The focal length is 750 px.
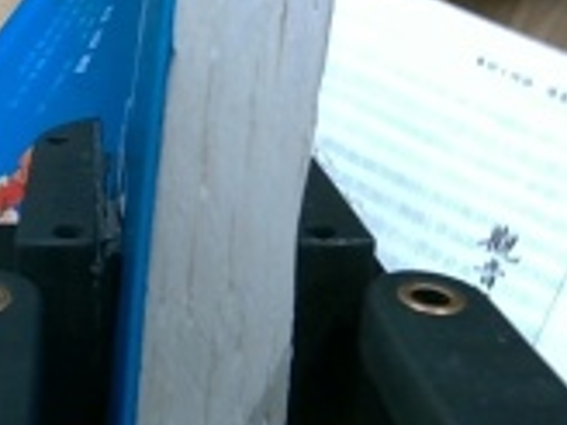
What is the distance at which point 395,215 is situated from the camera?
201 mm

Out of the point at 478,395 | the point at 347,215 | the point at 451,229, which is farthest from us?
the point at 451,229

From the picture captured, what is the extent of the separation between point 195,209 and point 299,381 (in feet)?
0.083

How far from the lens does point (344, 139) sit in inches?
8.19

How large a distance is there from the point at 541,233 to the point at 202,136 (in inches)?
5.66

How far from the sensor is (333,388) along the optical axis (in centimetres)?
9.0

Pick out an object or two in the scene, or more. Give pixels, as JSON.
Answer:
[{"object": "raised blue cover", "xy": [74, 70]}]

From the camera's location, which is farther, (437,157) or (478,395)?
(437,157)

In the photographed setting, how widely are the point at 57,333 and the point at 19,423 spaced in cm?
2.4

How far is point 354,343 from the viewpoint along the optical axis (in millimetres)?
88

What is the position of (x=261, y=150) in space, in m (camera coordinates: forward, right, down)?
(0.080, -0.003, -0.007)

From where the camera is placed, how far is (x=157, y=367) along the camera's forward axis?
2.98 inches

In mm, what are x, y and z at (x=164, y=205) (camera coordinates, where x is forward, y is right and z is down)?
(75, -12, -1)

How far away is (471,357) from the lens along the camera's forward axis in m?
0.074

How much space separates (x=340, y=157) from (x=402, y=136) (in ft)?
0.055

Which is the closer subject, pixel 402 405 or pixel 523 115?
pixel 402 405

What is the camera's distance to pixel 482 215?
202mm

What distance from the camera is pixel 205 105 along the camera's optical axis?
0.253 ft
